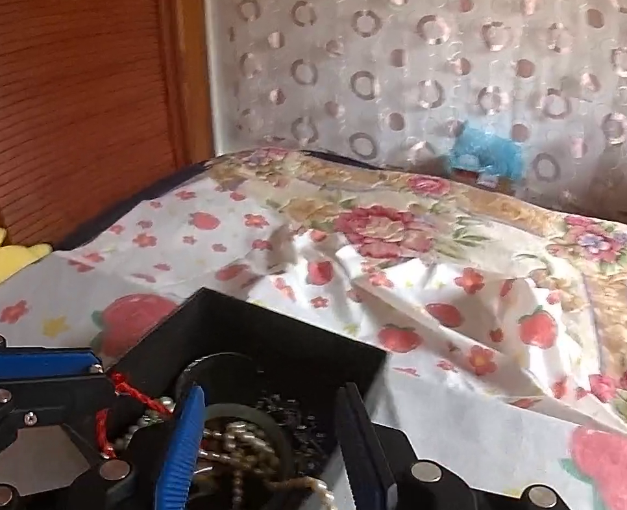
Does point (x=372, y=140) appear deeper in the image than point (x=484, y=471)? (Y/N)
Answer:
Y
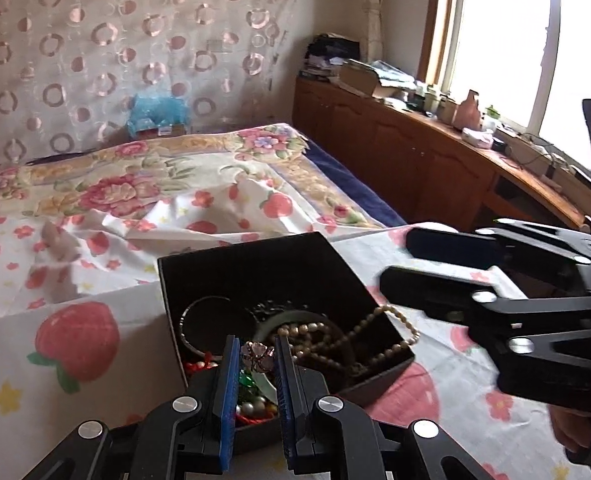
Does point (x=17, y=256) appear deeper in the image than point (x=512, y=152)? (Y/N)
Answer:
N
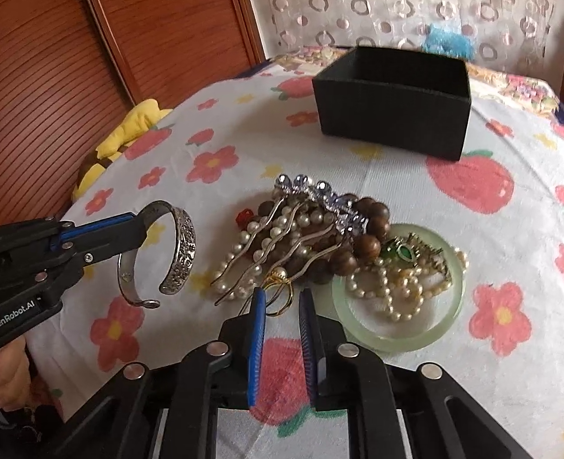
Does point (x=83, y=163) appear deeper in the image than point (x=322, y=376)? (Y/N)
Answer:
Y
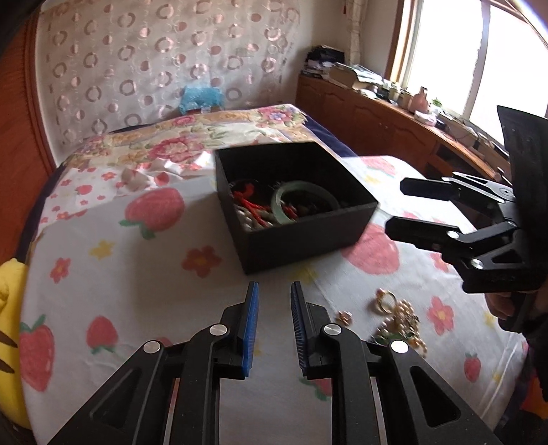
Does point (x=296, y=302) appear deeper in the image than point (x=227, y=345)? (Y/N)
Answer:
Y
